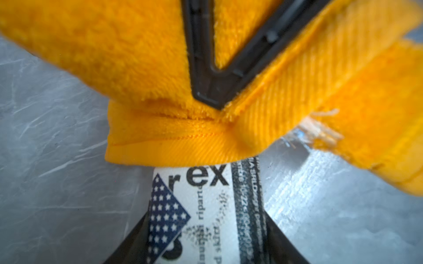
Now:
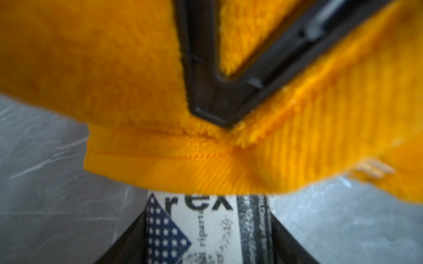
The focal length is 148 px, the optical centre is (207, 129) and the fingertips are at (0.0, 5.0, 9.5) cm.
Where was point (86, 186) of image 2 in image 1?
[103, 184]
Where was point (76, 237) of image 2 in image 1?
[93, 229]
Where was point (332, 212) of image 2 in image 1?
[319, 206]
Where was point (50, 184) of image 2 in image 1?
[72, 181]
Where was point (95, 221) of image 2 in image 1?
[109, 214]
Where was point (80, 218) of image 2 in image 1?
[97, 212]
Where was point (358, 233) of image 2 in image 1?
[344, 225]
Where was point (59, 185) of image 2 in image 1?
[79, 183]
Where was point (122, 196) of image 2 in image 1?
[134, 192]
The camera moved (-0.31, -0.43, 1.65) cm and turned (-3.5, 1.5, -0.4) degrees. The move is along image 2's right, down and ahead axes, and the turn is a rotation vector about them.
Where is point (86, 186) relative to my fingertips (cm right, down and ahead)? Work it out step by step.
Same point in image 1: (103, 184)
Lens distortion: small
With the camera's turn undone = (103, 184) rotated by (3.5, -1.5, 0.4) degrees = (99, 174)
Parallax in x = 99 - 86 = 13 px
Pixels from centre = 99 - 207 = -108 px
Depth = (focal length × move right - pixels from centre × move ahead) / parallax = (148 × (-0.31) - (-108) × 1.65) / 13 = (-45.88 - (-178.2)) / 13 = 132.32 / 13 = 10.2 cm
Right of the camera ≈ -8.3 cm
Down from the camera ≈ 3.7 cm
From the fingertips = (right, down, depth) - fingertips = (-8.3, 3.7, 10.2) - (0.0, 5.0, 9.5) = (-8.3, -1.3, 0.7) cm
Between the fingers? no
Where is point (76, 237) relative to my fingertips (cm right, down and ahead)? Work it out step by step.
Same point in image 1: (93, 229)
Lens distortion: small
With the camera's turn undone = (93, 229) rotated by (3.5, -1.5, 0.4) degrees = (91, 217)
Parallax in y = 217 - 237 = -20 px
Pixels from centre = 217 - 129 = 88 px
Depth = (focal length × move down - pixels from centre × move ahead) / parallax = (148 × (-0.43) - 88 × 1.65) / (-20) = (-63.64 - 145.2) / (-20) = -208.84 / (-20) = 10.4 cm
Right of the camera ≈ -9.2 cm
Down from the camera ≈ 7.2 cm
From the fingertips = (right, down, depth) - fingertips = (-9.2, 7.2, 10.4) - (0.0, 5.0, 9.5) = (-9.2, 2.2, 0.9) cm
Between the fingers? no
